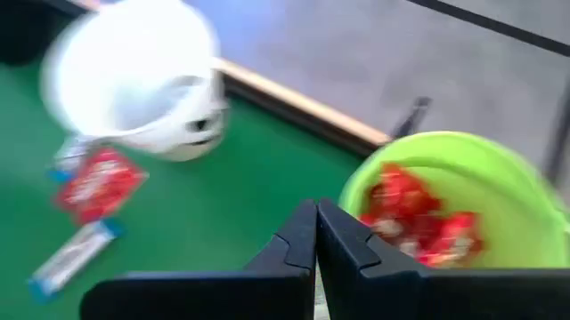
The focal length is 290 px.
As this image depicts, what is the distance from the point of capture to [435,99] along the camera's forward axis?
1.341 meters

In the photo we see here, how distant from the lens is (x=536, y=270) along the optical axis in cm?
3.7

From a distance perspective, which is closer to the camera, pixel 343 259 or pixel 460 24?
pixel 343 259

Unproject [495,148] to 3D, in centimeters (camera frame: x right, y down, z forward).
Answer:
(15.7, -0.9, 21.9)

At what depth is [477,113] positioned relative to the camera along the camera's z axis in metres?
1.311

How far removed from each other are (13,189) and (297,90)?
1.172m

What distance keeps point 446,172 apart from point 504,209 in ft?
0.178

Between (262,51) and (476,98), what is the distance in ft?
3.470

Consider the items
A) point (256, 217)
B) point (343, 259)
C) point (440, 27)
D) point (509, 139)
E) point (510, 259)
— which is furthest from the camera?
point (440, 27)

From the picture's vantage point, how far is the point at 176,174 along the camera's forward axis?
341mm

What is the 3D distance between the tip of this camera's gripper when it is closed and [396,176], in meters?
0.140

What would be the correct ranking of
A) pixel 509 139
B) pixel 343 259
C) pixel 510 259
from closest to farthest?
pixel 343 259 < pixel 510 259 < pixel 509 139

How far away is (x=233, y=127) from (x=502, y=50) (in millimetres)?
1627

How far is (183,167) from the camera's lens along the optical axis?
34.3 cm

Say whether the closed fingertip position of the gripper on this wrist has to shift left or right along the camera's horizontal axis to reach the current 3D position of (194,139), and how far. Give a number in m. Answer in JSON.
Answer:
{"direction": "left", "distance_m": 0.111}

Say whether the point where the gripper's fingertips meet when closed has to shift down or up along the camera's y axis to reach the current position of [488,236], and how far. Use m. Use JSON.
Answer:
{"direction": "down", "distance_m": 0.048}

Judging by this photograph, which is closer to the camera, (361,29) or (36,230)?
(36,230)

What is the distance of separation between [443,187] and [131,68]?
1.153ft

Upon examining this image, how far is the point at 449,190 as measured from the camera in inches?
10.32

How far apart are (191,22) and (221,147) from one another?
13.8cm

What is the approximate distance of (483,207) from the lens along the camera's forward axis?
25.5 centimetres

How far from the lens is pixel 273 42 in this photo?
1497mm

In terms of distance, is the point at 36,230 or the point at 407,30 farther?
the point at 407,30

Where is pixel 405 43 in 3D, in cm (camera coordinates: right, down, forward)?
(58.6, -59.4, 145.4)

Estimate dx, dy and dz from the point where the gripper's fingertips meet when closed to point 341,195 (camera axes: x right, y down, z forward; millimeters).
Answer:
(48, 21, 215)

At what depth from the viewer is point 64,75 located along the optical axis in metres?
0.263

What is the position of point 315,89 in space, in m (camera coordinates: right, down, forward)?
(0.125, -0.341, 1.388)
